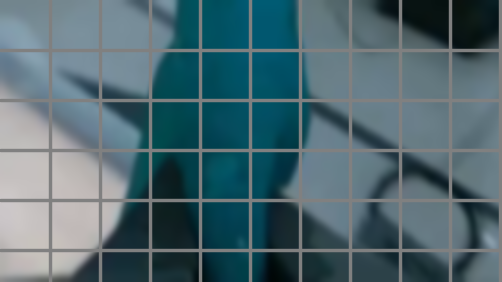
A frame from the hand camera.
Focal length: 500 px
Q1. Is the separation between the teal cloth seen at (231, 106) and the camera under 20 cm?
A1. yep

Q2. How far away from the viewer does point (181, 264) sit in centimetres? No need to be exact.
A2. 6 cm

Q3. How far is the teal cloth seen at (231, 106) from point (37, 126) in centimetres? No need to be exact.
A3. 34 cm

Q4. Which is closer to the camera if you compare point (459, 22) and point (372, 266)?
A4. point (372, 266)

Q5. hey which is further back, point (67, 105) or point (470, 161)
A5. point (470, 161)

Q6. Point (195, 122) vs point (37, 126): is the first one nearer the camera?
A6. yep

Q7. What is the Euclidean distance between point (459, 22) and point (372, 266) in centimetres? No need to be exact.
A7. 235 cm

